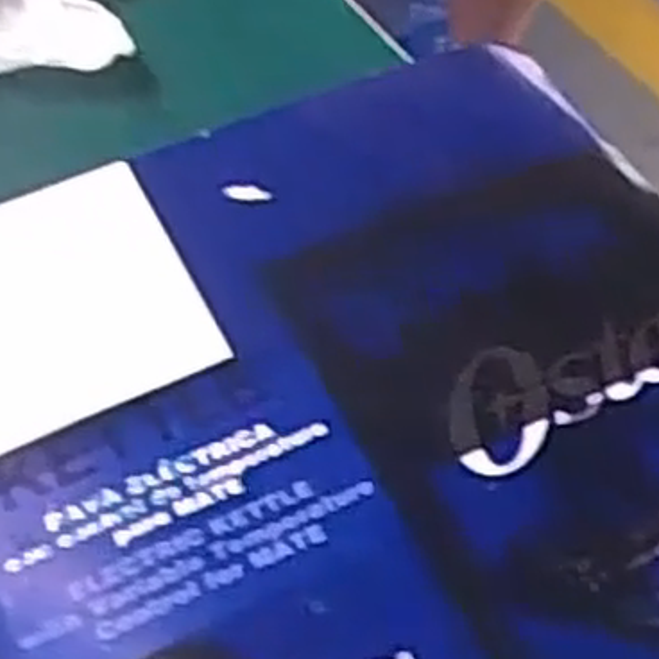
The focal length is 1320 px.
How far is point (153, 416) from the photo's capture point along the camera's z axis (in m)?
0.268

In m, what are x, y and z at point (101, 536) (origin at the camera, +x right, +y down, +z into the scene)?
(-0.043, 0.039, 0.254)

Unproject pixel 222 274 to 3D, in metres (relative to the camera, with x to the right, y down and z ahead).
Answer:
(-0.023, -0.012, 0.286)

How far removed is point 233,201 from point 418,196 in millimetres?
42

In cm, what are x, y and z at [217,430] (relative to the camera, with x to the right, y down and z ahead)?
(-2.3, 2.0, 26.7)

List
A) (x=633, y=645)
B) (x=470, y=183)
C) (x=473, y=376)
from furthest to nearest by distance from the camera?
(x=470, y=183) → (x=473, y=376) → (x=633, y=645)

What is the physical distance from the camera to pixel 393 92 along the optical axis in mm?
319

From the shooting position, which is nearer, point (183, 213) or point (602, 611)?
point (602, 611)

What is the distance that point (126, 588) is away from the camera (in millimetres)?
248

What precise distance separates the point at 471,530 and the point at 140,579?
2.51 inches

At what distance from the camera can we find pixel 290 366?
27.5 centimetres

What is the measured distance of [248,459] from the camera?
26.5cm

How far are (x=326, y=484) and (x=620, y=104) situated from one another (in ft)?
3.609

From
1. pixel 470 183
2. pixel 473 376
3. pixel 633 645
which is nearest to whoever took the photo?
pixel 633 645

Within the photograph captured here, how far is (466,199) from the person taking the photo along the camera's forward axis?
0.302 metres

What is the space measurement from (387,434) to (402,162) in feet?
0.235

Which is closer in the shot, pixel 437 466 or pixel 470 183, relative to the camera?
pixel 437 466

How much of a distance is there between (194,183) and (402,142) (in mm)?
50

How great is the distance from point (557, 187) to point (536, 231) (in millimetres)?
16

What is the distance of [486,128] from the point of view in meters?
0.316

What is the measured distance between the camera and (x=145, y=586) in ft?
0.815

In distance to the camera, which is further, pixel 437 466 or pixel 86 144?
pixel 86 144

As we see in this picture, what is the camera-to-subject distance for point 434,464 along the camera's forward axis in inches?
10.44
